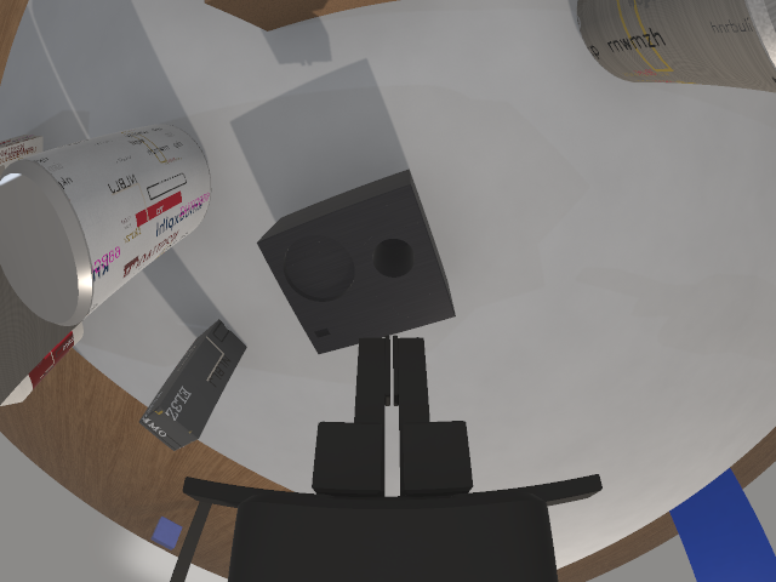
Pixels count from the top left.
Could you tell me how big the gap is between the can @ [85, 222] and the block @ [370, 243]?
4.5cm
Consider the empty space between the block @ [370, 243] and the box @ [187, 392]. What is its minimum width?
7.0cm
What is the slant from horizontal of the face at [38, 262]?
0°
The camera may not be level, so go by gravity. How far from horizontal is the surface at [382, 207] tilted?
0°
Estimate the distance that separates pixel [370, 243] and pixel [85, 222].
12.0cm
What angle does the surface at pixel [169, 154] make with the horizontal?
90°
